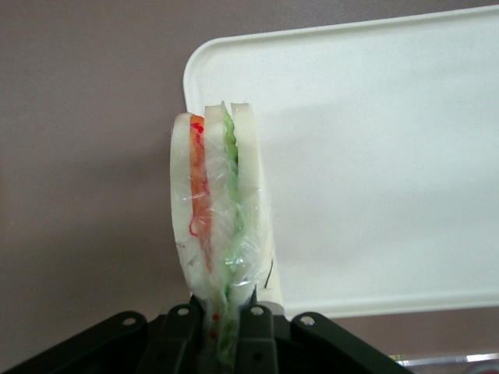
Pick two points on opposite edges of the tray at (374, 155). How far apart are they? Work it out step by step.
Real size ≈ 27.4 cm
Edge pixels: (339, 25), (360, 315)
Size in pixels = √((360 - 339)² + (315 - 25)²) = 291 px
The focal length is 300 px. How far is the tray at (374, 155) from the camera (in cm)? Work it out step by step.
Distance from the camera = focal length × real size / size in pixels = 300 × 27.4 / 291 = 28.2 cm
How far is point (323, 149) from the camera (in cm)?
26.4
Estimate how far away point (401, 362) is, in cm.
33.0
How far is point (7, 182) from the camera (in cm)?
28.1
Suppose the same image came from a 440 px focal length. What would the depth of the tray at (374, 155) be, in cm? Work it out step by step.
Distance from the camera = focal length × real size / size in pixels = 440 × 27.4 / 291 = 41.4 cm
